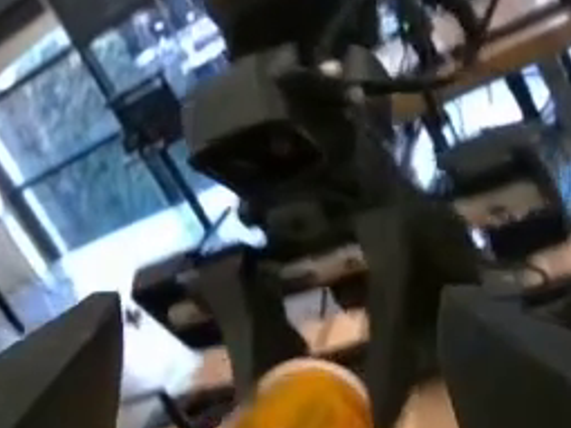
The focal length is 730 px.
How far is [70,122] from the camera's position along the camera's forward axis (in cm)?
506.1

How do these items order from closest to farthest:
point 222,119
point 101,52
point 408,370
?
1. point 408,370
2. point 222,119
3. point 101,52

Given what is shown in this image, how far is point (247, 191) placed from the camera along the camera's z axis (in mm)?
313

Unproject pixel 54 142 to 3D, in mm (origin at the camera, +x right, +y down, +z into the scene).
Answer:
(-1686, -522, 5130)

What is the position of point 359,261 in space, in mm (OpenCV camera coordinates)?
(29, 19, 305)

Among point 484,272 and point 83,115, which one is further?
point 83,115

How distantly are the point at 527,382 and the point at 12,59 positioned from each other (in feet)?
17.97

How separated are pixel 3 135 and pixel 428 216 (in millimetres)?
5412

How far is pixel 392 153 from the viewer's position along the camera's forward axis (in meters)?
0.33

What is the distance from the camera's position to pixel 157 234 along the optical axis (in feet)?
16.26

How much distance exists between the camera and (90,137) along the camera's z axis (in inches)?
199.29

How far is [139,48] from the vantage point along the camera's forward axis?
4.84 metres

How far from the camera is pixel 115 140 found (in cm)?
502.6

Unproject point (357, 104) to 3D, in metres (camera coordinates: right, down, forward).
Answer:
(0.029, -0.046, 0.308)

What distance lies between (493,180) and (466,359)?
0.625 ft

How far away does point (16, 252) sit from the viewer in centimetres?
513.2

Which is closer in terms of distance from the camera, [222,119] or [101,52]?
[222,119]

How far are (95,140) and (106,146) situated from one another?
9.5cm

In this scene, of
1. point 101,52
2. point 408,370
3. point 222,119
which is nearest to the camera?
point 408,370

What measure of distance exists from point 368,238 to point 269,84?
0.07 m

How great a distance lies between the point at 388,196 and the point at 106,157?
4974mm

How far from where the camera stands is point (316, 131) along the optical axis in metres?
0.28
